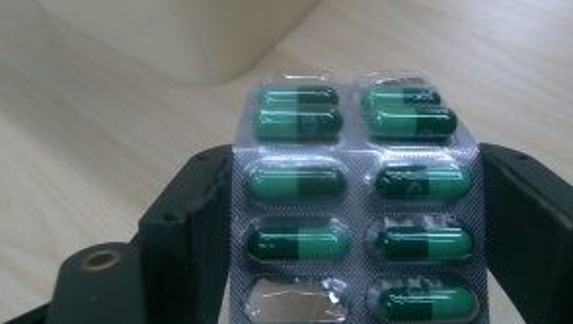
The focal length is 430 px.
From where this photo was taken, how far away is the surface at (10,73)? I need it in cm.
approximately 20.9 cm

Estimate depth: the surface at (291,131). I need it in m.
approximately 0.094 m

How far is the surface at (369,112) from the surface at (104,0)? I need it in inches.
approximately 5.4 in

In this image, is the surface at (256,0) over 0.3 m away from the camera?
no

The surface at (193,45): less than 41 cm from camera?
yes

